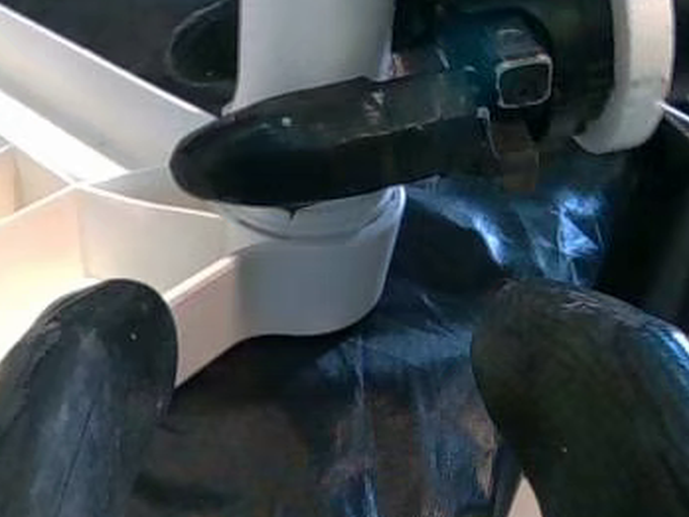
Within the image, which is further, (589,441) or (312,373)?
(312,373)

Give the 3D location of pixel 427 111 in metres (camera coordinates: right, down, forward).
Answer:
(0.016, -0.029, 0.164)

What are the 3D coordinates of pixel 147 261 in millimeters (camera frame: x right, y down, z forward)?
(-49, 1, 198)

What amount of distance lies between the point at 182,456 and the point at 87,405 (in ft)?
0.377

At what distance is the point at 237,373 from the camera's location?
0.660 feet

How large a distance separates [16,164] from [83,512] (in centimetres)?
15.9

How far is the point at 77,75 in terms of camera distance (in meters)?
0.244

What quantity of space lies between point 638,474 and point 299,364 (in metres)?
0.139

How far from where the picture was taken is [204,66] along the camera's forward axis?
201 millimetres

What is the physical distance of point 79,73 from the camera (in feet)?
0.800

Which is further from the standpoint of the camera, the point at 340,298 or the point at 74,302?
the point at 340,298

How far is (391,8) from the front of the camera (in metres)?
0.180

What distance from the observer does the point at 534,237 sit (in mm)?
253

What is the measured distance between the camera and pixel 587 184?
0.278 meters

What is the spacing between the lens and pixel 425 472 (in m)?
0.185

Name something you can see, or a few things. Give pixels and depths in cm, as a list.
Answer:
- corner socket [301,287]: 20.2 cm

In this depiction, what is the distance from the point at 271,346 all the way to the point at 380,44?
81 mm
